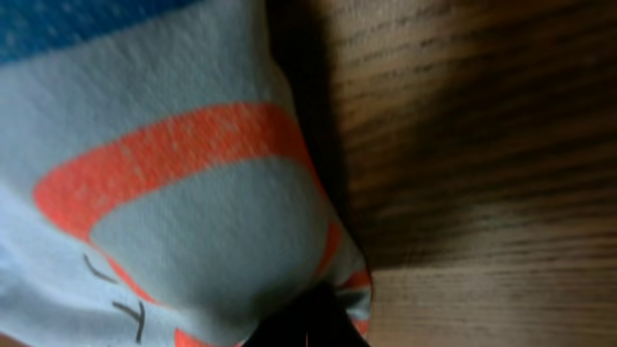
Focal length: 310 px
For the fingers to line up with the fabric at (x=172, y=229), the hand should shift 2.6 cm to the left.
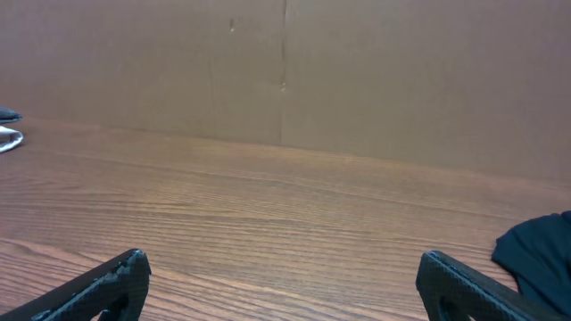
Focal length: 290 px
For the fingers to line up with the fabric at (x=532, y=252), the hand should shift 31.5 cm to the right.
